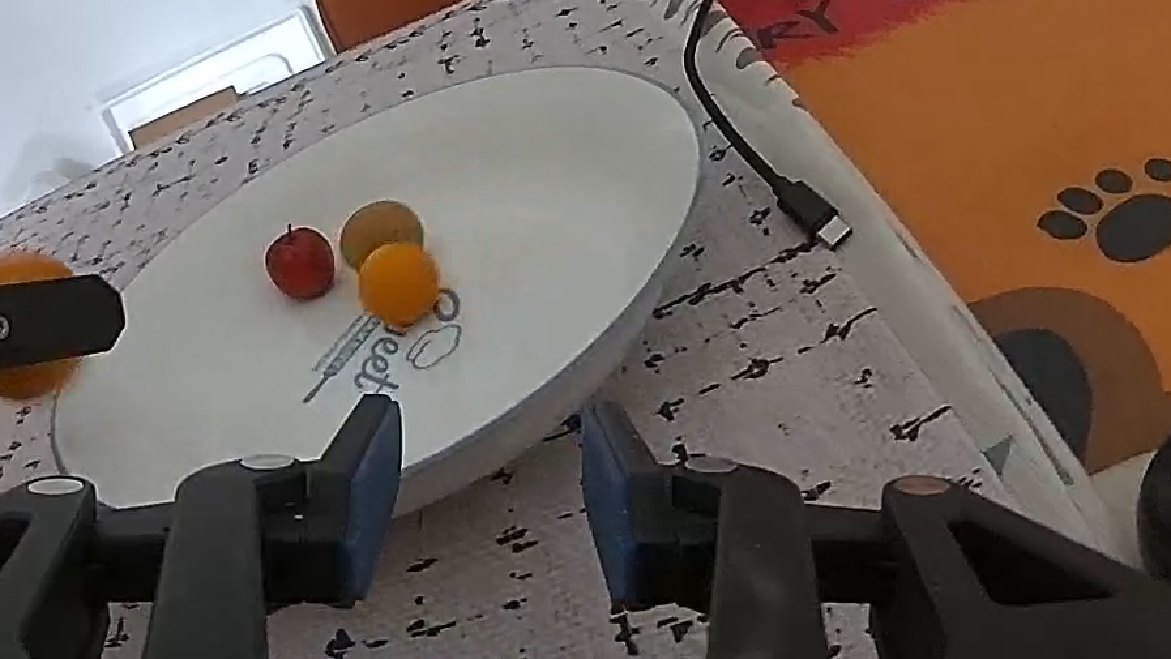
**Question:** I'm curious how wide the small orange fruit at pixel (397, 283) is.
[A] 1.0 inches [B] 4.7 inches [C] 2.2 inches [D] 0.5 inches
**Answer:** A

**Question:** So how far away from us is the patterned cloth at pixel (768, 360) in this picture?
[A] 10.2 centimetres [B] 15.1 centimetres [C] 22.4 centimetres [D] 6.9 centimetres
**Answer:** C

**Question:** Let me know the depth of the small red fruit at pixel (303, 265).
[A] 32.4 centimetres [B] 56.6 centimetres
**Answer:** A

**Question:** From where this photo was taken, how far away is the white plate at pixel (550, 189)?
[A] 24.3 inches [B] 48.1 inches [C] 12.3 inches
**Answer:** C

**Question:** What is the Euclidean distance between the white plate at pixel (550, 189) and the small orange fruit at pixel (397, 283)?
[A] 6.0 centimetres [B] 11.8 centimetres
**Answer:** A

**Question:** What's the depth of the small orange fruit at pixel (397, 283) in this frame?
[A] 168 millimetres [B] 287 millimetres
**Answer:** B

